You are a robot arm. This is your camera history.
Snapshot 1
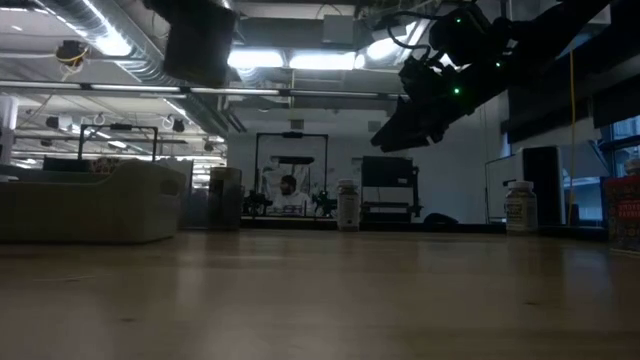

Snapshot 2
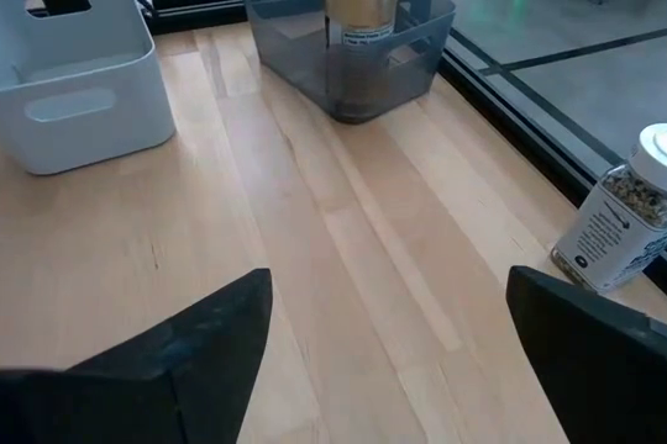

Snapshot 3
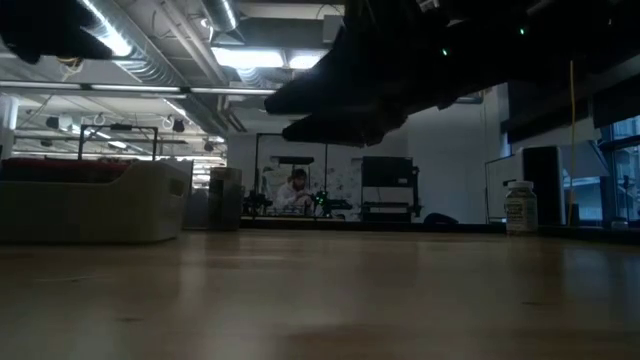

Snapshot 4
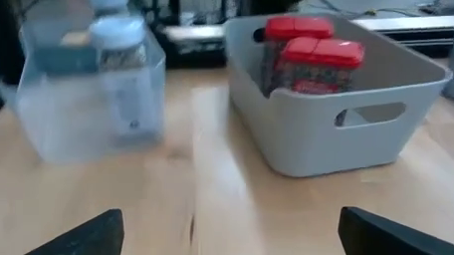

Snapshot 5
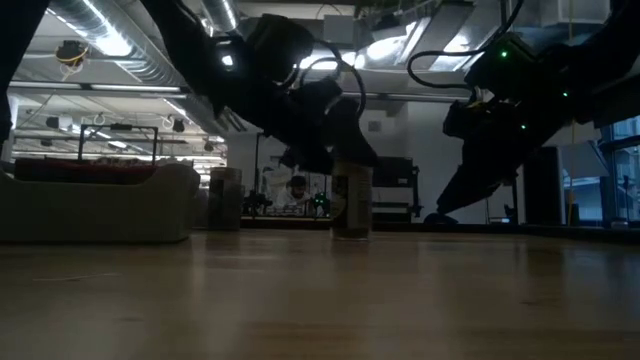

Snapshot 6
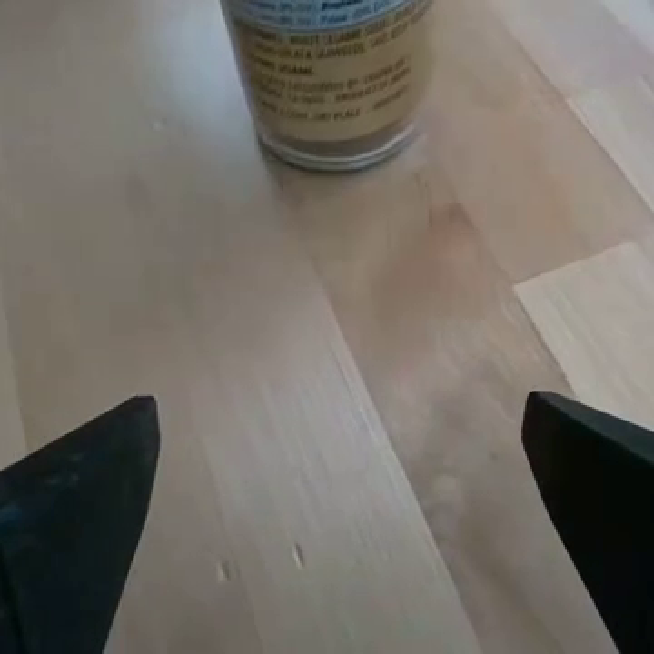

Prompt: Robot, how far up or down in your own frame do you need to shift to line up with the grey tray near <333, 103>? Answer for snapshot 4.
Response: Should be 2.1 centimetres up.

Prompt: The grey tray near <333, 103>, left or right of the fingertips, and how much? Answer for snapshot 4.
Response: Should be 8.6 centimetres to the right.

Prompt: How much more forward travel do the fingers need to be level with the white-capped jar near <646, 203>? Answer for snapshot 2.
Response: 10.8 centimetres more.

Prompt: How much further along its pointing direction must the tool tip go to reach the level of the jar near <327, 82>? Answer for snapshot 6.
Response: Roughly 7.5 centimetres.

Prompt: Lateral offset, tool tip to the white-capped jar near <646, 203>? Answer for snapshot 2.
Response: 14.7 centimetres to the right, roughly.

